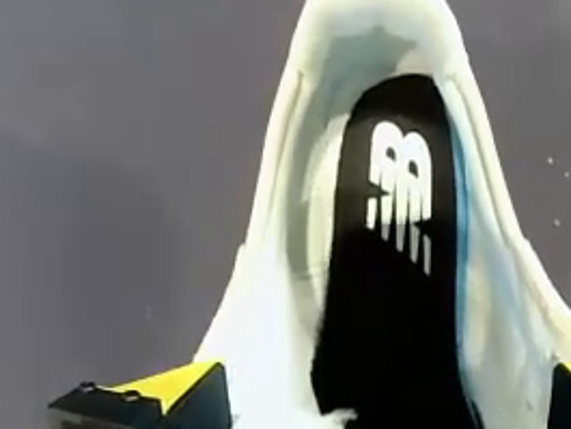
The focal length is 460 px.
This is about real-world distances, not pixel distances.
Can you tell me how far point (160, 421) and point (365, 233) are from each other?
0.382ft

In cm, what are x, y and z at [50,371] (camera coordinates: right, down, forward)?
(-14.6, 9.2, 23.6)

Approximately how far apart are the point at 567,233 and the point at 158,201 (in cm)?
21.3

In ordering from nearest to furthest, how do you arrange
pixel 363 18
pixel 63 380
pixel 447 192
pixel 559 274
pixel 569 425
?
1. pixel 569 425
2. pixel 363 18
3. pixel 447 192
4. pixel 559 274
5. pixel 63 380

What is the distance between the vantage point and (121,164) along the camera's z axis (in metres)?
0.241

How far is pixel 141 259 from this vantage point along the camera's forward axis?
0.762 feet

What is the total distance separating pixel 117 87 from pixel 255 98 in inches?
3.42

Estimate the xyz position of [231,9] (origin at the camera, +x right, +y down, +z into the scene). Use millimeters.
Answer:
(-35, -115, 241)

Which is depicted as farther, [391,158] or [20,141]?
[20,141]

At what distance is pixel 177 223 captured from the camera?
0.231 metres

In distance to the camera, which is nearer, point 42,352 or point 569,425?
point 569,425

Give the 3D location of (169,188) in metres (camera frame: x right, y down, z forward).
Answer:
(-0.062, -0.013, 0.234)

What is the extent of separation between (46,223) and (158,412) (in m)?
0.204

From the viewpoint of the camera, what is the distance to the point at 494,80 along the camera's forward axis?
0.212 meters

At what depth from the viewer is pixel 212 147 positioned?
23.2cm

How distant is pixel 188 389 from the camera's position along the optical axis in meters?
0.097

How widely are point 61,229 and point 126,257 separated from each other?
0.160ft

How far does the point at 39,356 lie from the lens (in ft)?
0.781

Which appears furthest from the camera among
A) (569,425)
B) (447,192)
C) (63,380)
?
(63,380)

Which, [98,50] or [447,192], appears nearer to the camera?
[447,192]

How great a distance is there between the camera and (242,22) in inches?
9.41

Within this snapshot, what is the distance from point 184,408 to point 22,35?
11.71 inches

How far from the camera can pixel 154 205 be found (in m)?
0.234
